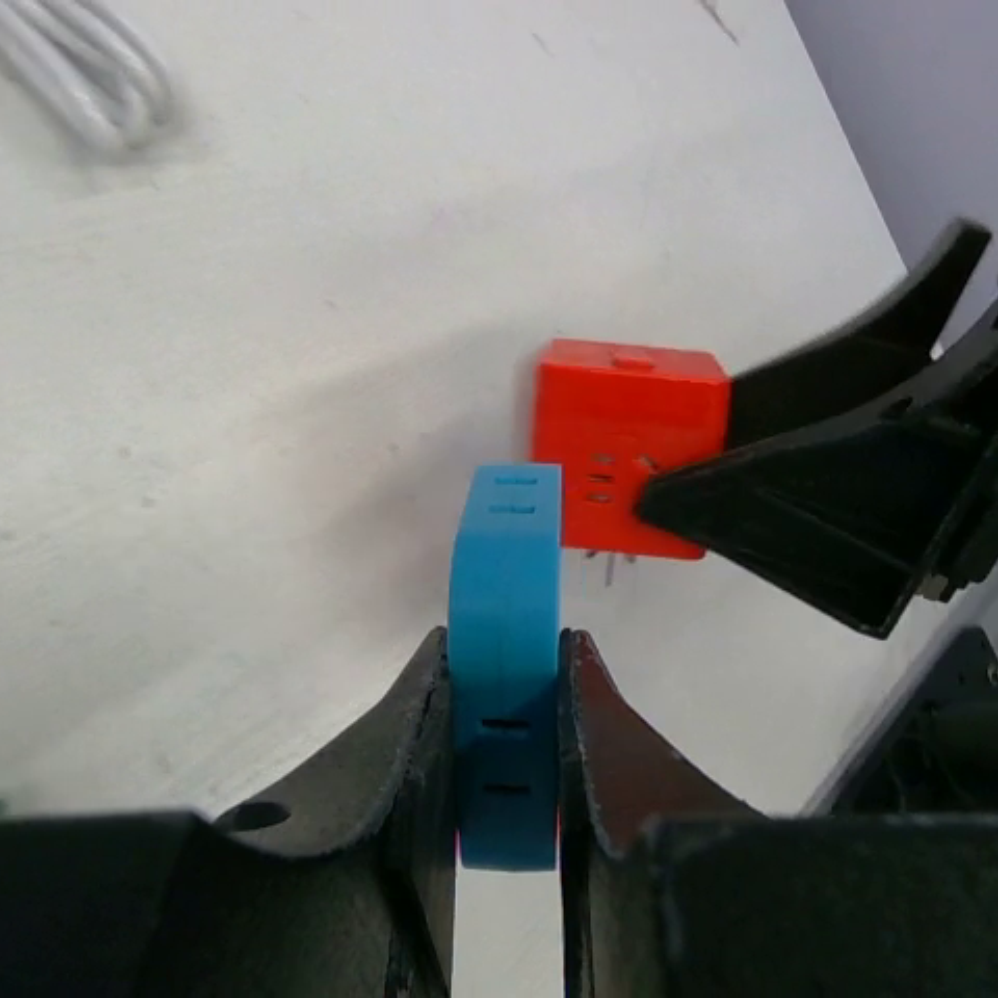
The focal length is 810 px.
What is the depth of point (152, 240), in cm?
29.6
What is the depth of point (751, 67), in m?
0.551
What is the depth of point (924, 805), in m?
0.468
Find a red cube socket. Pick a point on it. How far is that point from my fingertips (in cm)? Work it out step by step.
Where the fingertips would meet: at (517, 639), depth: about 14.8 cm
Red cube socket: at (624, 414), depth: about 23.9 cm
Forward = object depth - fingertip depth = 23.9 - 14.8 = 9.1 cm
Right of the fingertips: about 2.6 cm
Down from the fingertips: about -5.1 cm
Straight-line distance = sqrt(forward^2 + right^2 + down^2) = sqrt(9.1^2 + 2.6^2 + (-5.1)^2) = 10.8 cm
